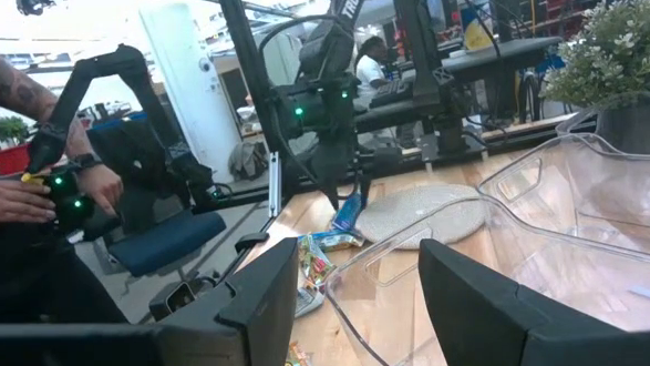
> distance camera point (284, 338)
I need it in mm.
Approx. 86 mm
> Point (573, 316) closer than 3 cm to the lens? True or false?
False
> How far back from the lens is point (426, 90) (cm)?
Approx. 67.4 cm
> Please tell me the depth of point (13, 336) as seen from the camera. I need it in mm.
Approx. 35 mm
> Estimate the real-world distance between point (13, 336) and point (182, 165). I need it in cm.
Approx. 86.9 cm
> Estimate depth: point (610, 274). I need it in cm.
Approx. 29.6 cm
